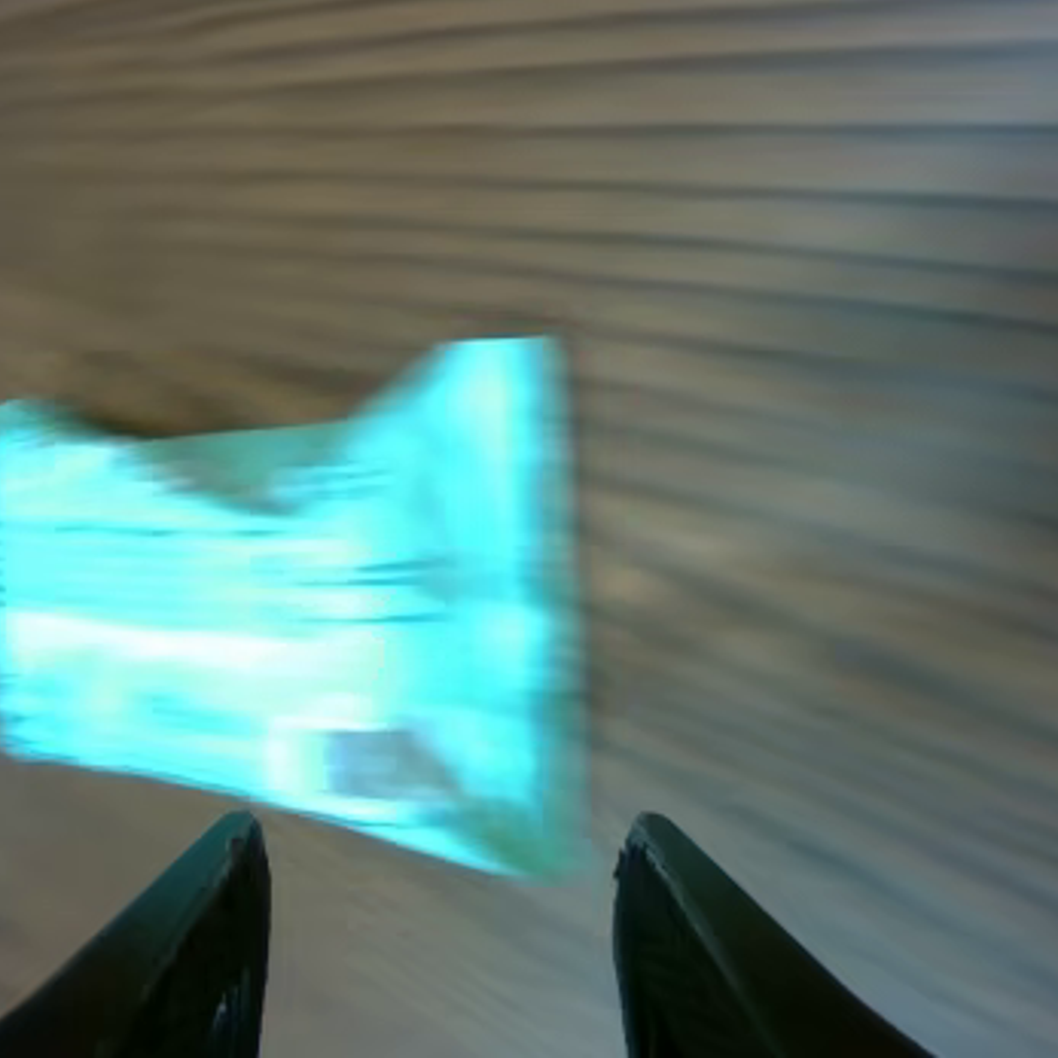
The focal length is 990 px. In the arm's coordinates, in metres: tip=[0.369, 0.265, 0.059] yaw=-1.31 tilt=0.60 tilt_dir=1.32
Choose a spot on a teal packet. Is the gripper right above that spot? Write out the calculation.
Teal packet: at (278, 626)
Going straight down, the gripper lands at: (661, 679)
Error right in the image ≈ -0.068 m
Error up in the image ≈ 0.000 m
Image right, in the arm's axes = (cos(yaw), sin(yaw)) = (cos(-1.31), sin(-1.31)) = (0.258, -0.966)
Image up, in the arm's axes = (-sin(yaw), cos(yaw)) = (0.966, 0.258)
Move = error right × image right + error up × image up = -0.068 × (0.258, -0.966) + 0.000 × (0.966, 0.258) = (-0.018, 0.066) m
Target = tip + move = (0.369, 0.265) + (-0.018, 0.066) = (0.351, 0.331) m
Length of the move = √((-0.018)² + 0.066²) = 0.068 m
Lined up (within 0.02 m)? 0.068 ≥ 0.02, so no
